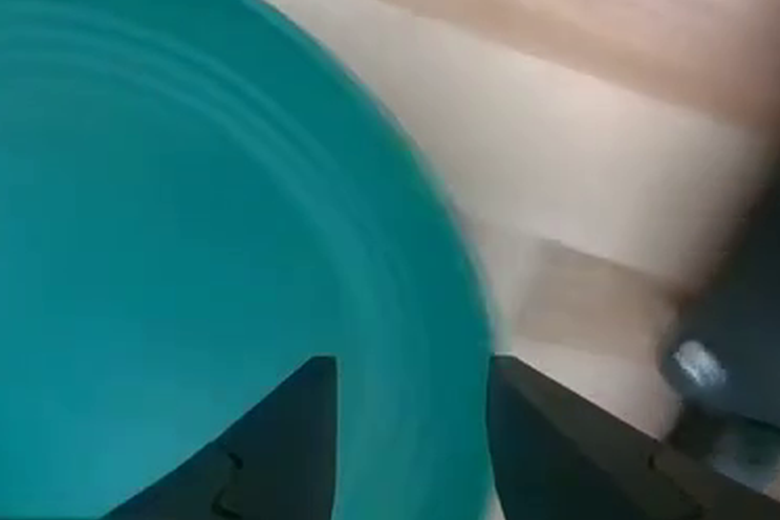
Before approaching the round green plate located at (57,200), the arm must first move 8.9 cm left and 0.7 cm up.
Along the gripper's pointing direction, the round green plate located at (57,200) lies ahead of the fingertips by 8.3 cm.
